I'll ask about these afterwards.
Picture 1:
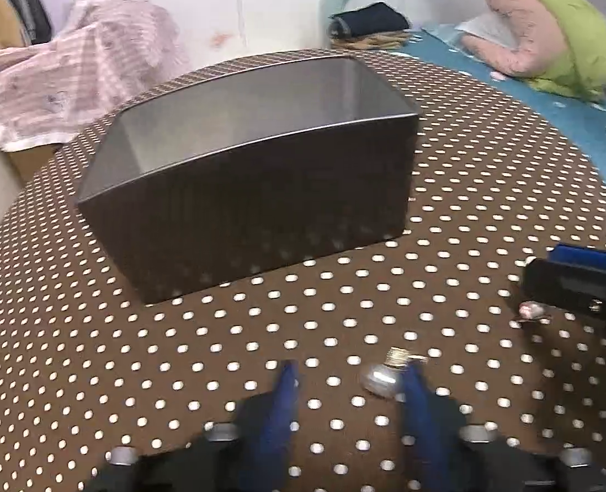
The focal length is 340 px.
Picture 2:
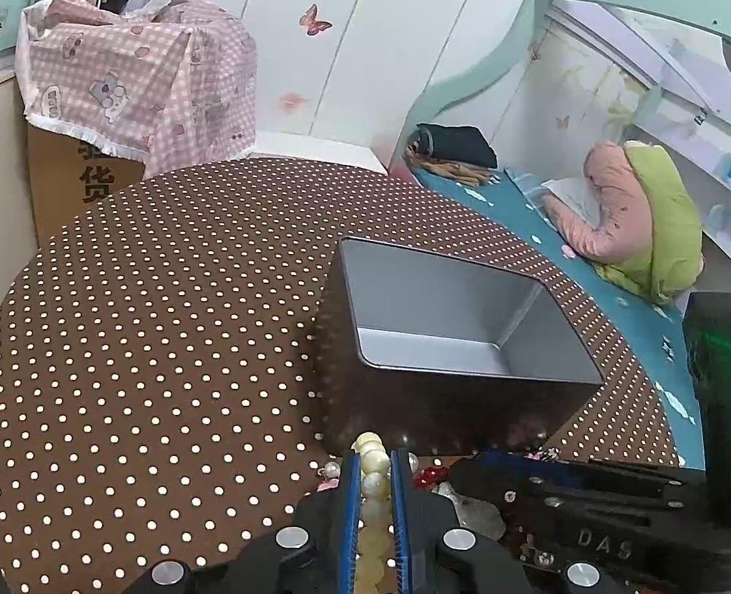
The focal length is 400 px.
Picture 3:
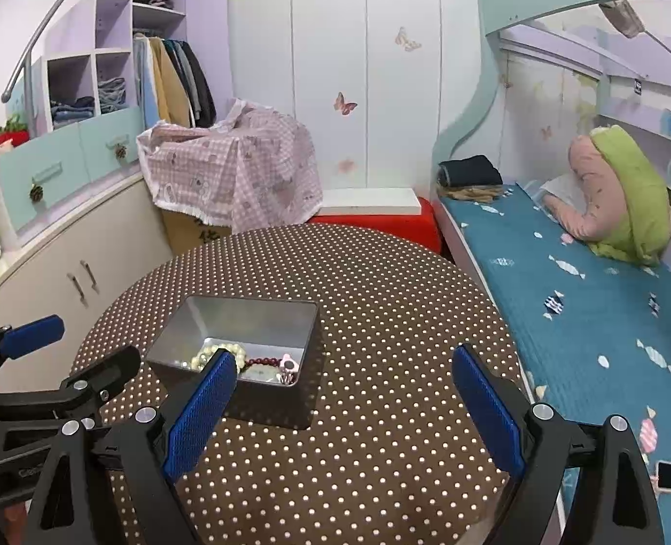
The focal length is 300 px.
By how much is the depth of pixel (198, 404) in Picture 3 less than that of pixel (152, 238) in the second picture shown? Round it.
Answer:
21 cm.
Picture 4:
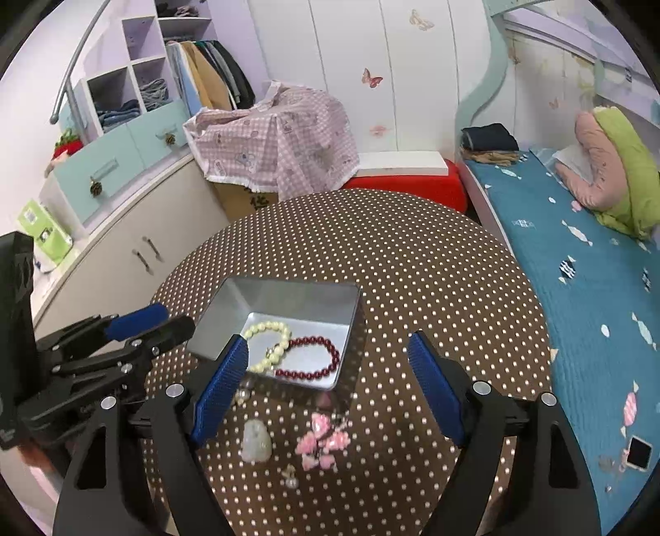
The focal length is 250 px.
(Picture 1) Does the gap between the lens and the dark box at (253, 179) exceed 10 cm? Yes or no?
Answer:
Yes.
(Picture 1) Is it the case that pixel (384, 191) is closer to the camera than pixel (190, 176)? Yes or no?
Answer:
No.
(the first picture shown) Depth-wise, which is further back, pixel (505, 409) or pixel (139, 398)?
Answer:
Pixel (139, 398).
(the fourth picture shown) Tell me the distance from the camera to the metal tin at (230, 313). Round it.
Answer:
27 cm.
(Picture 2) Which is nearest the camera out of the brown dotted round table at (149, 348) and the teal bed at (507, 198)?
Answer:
The brown dotted round table.
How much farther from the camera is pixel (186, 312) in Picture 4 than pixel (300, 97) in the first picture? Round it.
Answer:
13 cm.
